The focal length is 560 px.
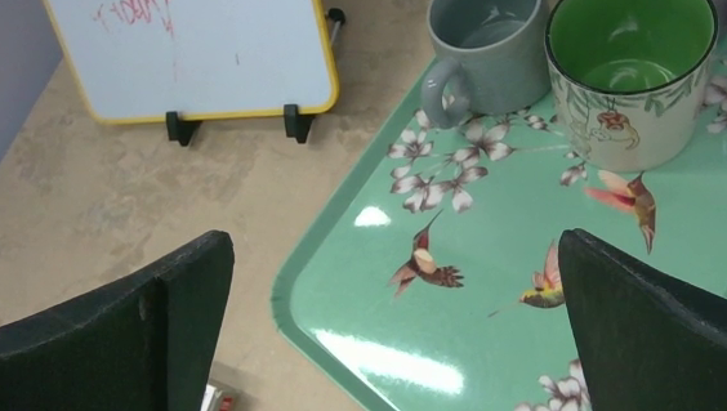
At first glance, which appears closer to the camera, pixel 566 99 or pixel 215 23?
pixel 566 99

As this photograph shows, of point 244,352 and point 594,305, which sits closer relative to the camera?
point 594,305

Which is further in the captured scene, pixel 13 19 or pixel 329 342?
pixel 13 19

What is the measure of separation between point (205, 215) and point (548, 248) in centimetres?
33.5

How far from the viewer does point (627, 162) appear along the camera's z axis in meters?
0.396

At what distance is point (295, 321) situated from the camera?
1.580 ft

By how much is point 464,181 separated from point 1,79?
2.119ft

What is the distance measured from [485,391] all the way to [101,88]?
52.1 cm

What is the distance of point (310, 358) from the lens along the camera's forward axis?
447 mm

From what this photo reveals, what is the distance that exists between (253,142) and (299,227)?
11.9 centimetres

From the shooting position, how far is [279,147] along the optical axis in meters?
0.566

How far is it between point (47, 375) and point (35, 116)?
0.795 meters

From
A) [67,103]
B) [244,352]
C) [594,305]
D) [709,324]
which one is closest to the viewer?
[709,324]

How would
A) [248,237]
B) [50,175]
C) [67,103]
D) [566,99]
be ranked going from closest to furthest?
1. [566,99]
2. [248,237]
3. [50,175]
4. [67,103]

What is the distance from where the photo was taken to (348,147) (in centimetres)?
53.2

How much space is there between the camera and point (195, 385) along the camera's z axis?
0.419 feet

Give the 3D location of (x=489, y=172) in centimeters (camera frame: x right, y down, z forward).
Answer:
(10.5, -2.8, 45.9)

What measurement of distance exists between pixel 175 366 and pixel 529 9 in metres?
0.413

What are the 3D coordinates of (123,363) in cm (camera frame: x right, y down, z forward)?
(-3.9, 2.6, 9.5)

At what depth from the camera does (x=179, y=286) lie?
11.7cm

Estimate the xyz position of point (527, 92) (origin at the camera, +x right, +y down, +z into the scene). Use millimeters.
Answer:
(133, -92, 442)

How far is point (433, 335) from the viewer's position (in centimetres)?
42.8

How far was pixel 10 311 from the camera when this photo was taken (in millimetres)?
631
